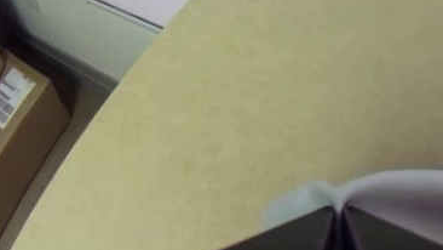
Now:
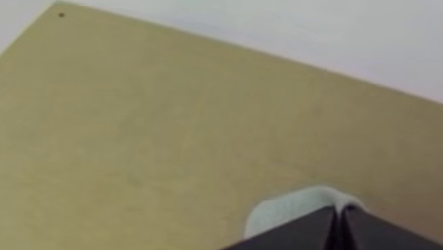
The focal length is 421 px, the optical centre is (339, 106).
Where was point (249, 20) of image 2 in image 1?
out of view
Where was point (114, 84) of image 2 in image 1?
out of view
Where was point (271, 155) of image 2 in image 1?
out of view
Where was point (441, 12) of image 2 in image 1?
out of view
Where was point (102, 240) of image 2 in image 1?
[412, 148]
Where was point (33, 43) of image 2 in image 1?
out of view
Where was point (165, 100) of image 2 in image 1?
out of view
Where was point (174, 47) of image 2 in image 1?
out of view
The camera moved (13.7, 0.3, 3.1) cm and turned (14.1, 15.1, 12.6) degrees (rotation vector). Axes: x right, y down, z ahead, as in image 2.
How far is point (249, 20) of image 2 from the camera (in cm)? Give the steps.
Same point in image 1: out of view, so can't triangulate
Depth: about 40.5 cm
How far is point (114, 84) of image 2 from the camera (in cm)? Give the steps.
Same point in image 1: out of view, so can't triangulate
Depth: about 31.8 cm
